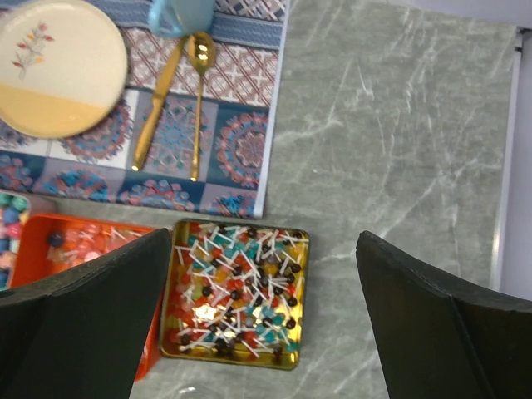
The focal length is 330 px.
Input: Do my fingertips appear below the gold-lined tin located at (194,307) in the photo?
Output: No
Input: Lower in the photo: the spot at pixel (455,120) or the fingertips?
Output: The fingertips
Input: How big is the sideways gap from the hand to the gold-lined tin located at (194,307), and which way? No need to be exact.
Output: Left by 4 inches
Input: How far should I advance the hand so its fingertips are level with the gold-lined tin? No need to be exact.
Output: About 3 inches
